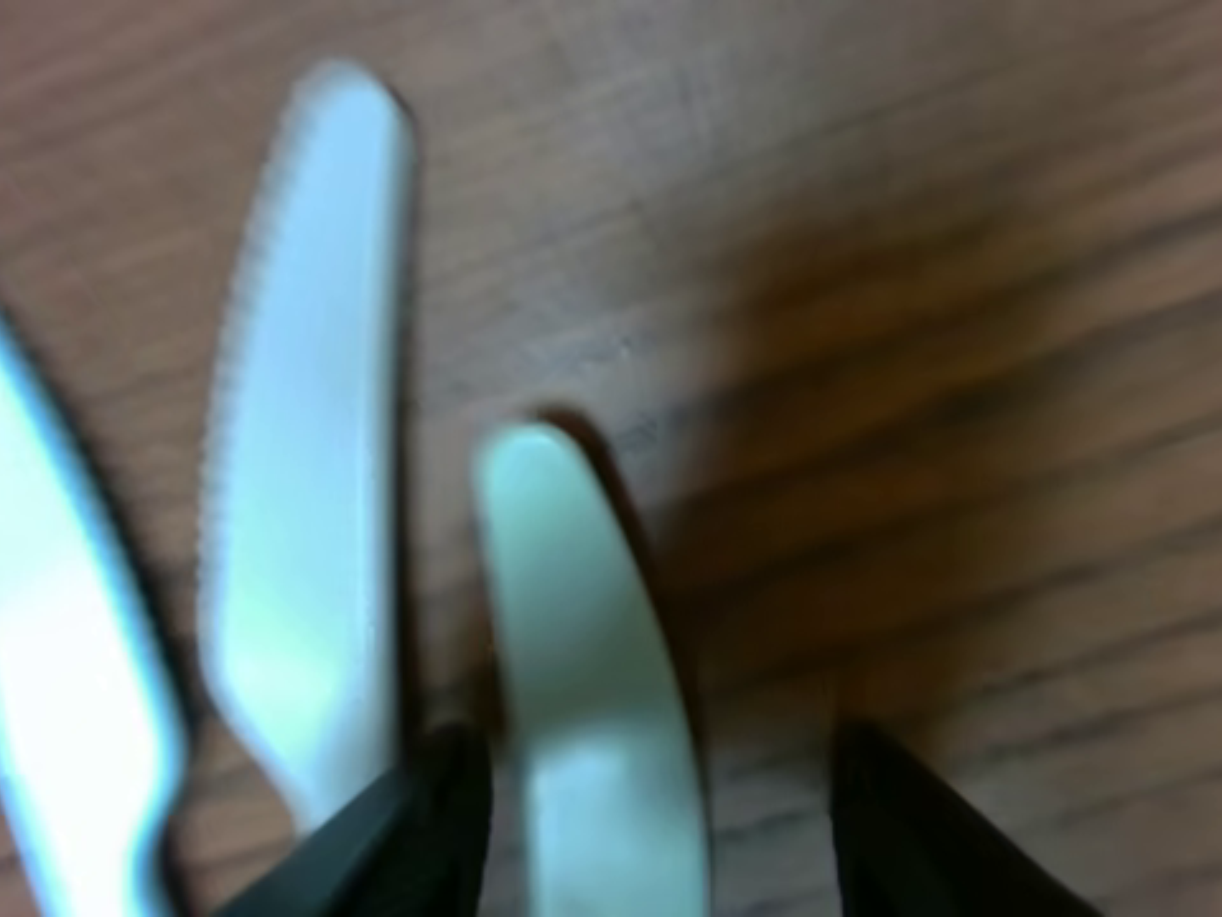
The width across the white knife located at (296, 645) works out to 1 inch.
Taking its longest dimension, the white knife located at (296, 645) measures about 4 inches.
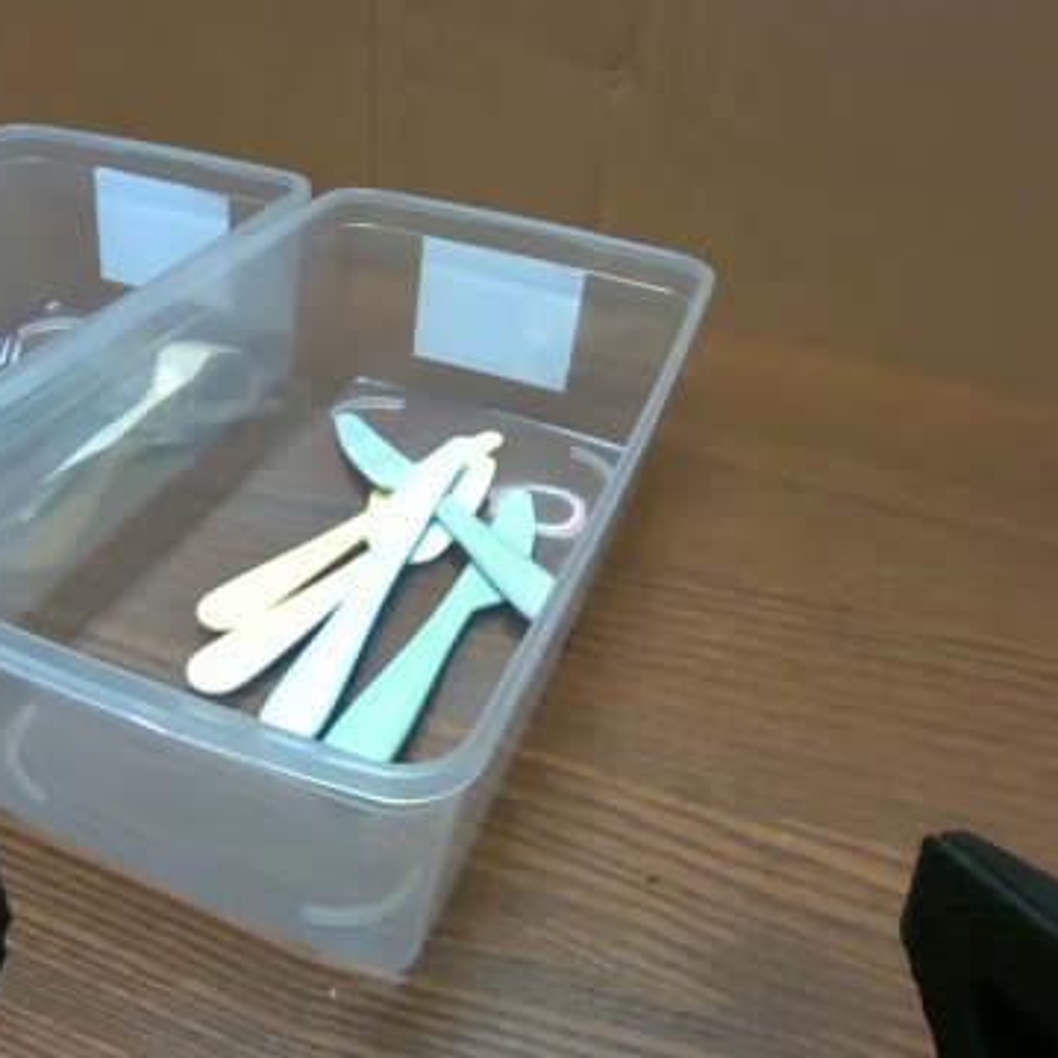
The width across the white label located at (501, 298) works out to 3 inches.
